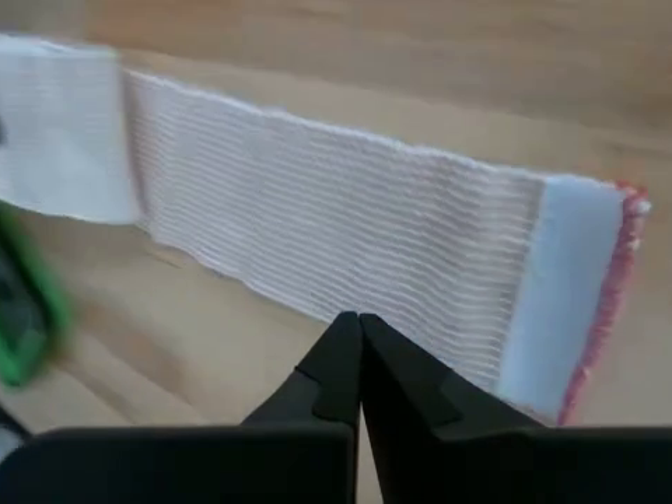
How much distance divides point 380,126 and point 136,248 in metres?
0.15

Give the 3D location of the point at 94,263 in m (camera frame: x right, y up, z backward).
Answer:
(-0.142, -0.007, -0.260)

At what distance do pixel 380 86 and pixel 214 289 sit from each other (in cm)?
11.9

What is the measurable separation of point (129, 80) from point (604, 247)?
0.20m

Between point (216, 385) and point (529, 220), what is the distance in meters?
0.17

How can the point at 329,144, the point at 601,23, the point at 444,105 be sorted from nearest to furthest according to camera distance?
the point at 601,23 < the point at 444,105 < the point at 329,144

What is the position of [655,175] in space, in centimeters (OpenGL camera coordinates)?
(8.0, 1.9, -11.6)

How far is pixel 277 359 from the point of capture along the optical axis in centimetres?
20.1

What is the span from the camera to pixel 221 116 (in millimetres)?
183

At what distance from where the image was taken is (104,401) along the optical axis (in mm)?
294

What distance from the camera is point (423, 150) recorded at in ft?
0.47

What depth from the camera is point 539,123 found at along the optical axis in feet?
0.41

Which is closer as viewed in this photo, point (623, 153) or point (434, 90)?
point (623, 153)

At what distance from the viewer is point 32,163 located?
0.744 ft

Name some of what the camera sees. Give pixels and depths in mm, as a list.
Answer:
- flat strip [322, 230]: 171 mm

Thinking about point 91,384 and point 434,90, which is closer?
point 434,90

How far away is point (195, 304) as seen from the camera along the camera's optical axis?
221 mm

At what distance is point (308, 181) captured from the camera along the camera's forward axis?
6.64 inches
